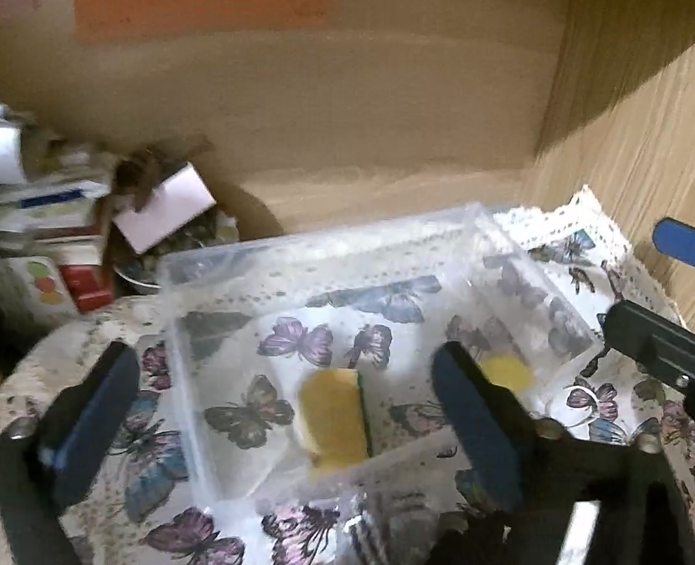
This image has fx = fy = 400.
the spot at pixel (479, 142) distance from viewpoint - 43.5 cm
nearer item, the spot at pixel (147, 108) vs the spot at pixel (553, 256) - The spot at pixel (147, 108)
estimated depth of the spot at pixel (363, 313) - 32.1 cm
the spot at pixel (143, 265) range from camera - 26.6 cm
